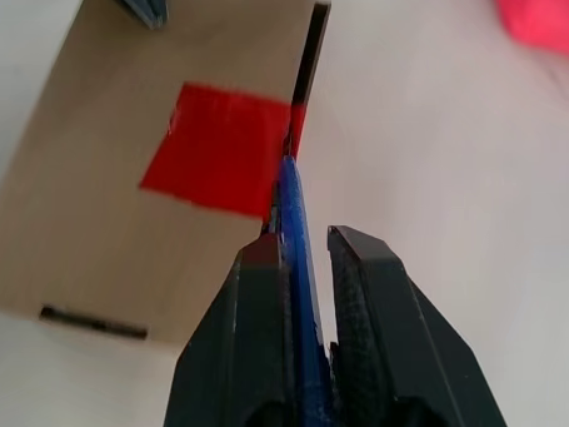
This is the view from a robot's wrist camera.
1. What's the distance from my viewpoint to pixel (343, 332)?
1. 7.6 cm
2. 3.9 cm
1.
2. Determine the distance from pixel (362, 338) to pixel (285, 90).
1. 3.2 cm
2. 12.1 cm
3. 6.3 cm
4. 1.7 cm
2.
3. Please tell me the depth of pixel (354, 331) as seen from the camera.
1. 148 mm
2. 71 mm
2.
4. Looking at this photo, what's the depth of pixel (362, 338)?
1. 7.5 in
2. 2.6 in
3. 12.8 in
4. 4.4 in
2.
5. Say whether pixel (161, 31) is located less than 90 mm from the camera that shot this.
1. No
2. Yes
1.
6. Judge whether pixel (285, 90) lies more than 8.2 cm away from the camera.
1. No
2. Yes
2.
